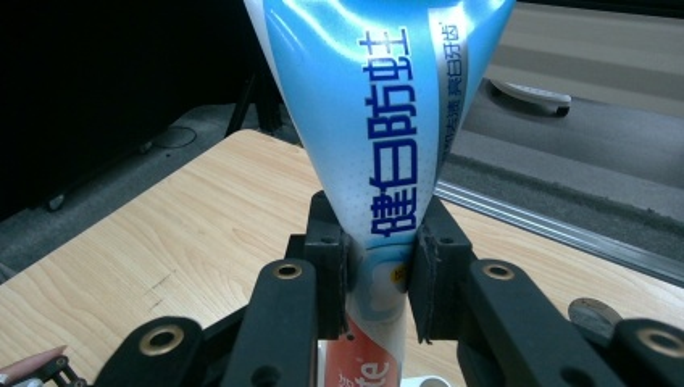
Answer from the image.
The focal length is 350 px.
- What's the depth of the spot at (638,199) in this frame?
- 132 cm
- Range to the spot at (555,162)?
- 149 cm
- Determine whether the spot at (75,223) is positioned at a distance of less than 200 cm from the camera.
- yep
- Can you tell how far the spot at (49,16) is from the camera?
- 106 cm
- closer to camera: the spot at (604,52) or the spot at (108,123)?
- the spot at (604,52)
